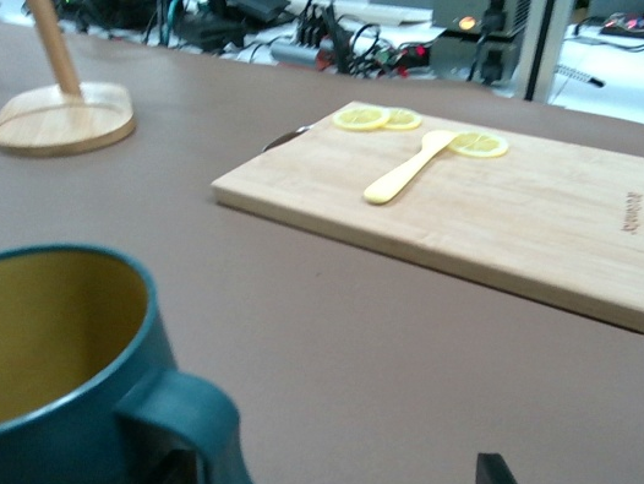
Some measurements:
A gripper heading camera-left to come level with the handle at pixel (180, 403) halts here. Which error is this, stopped short or overshot? Stopped short
To swap the handle and the dark teal cup, which way should someone at the camera slide the handle, right or left? Left
To place a caption next to the dark teal cup inside the gap between the dark teal cup and the gripper, should it sit to the left or right of the dark teal cup? Right
